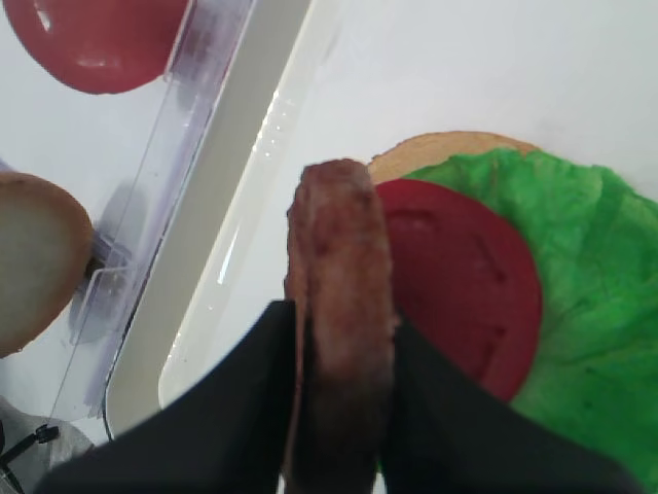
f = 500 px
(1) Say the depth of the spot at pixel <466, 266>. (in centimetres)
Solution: 15 cm.
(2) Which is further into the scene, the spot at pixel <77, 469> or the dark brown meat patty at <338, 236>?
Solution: The dark brown meat patty at <338, 236>.
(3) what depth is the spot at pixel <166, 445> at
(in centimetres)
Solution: 6 cm.
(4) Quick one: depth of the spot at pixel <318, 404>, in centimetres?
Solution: 9 cm.
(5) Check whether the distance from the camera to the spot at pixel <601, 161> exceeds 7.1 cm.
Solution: Yes.
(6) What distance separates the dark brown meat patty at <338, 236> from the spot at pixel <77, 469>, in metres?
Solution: 0.05 m.
